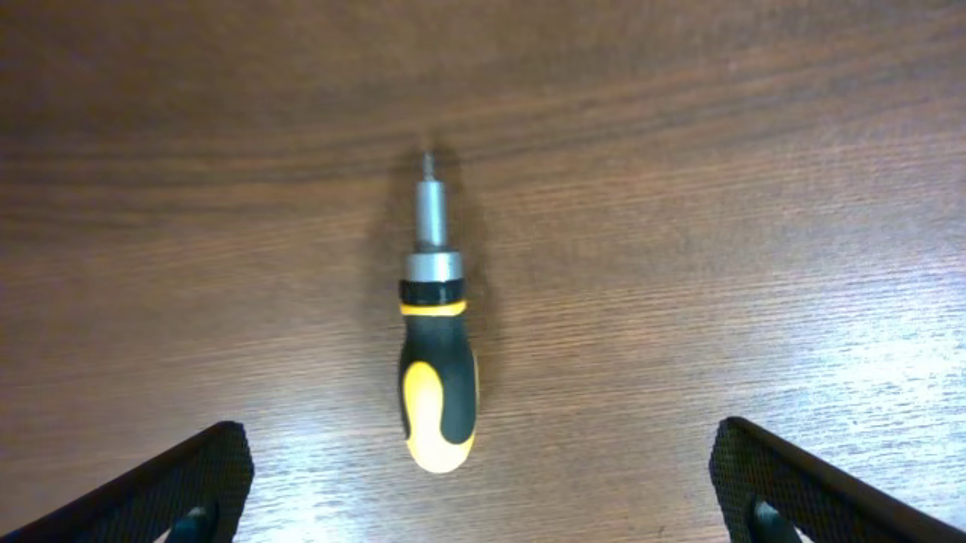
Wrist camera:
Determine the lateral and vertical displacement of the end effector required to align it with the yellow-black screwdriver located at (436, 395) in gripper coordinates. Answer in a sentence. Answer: The sideways and vertical offset from the gripper's axis to the yellow-black screwdriver located at (436, 395) is 0.6 in to the left and 1.7 in down.
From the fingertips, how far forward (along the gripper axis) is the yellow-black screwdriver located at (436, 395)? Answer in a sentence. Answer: The gripper's remaining advance to be level with the yellow-black screwdriver located at (436, 395) is 2.6 in.
